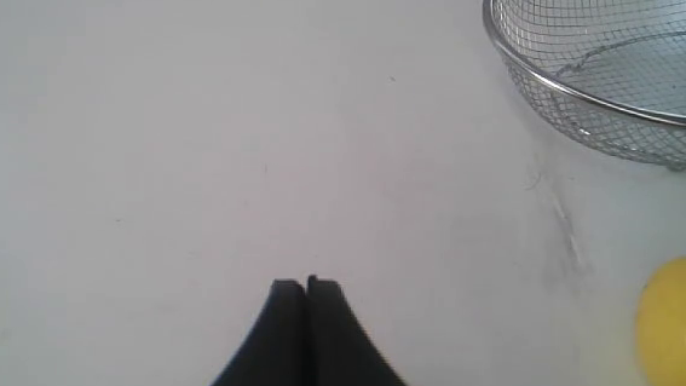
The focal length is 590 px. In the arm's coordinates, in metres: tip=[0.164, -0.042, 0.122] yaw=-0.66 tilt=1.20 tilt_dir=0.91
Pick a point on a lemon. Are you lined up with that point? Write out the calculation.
Lemon: pixel (668, 329)
Spot straight below the gripper: below the image
Offset right in the image ≈ 0.133 m
Offset up in the image ≈ 0.055 m
Image right, in the arm's axes = (cos(yaw), sin(yaw)) = (cos(-0.66), sin(-0.66)) = (0.790, -0.613)
Image up, in the arm's axes = (-sin(yaw), cos(yaw)) = (0.613, 0.790)
Move = offset right · image right + offset up · image up = 0.133 · (0.790, -0.613) + 0.055 · (0.613, 0.790) = (0.139, -0.038) m
Goal = tip + move = (0.164, -0.042) + (0.139, -0.038) = (0.303, -0.080) m
Distance to move = √(0.139² + (-0.038)²) = 0.144 m
Lined up (within 0.02 m)? 0.144 ≥ 0.02, so no
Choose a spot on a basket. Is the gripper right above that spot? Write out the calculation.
Basket: pixel (495, 22)
Spot straight below the gripper: below the image
Offset right in the image ≈ 0.115 m
Offset up in the image ≈ 0.253 m
Image right, in the arm's axes = (cos(yaw), sin(yaw)) = (cos(-0.66), sin(-0.66)) = (0.790, -0.613)
Image up, in the arm's axes = (-sin(yaw), cos(yaw)) = (0.613, 0.790)
Move = offset right · image right + offset up · image up = 0.115 · (0.790, -0.613) + 0.253 · (0.613, 0.790) = (0.246, 0.129) m
Goal = tip + move = (0.164, -0.042) + (0.246, 0.129) = (0.410, 0.087) m
Distance to move = √(0.246² + 0.129²) = 0.278 m
Lined up (within 0.02 m)? 0.278 ≥ 0.02, so no
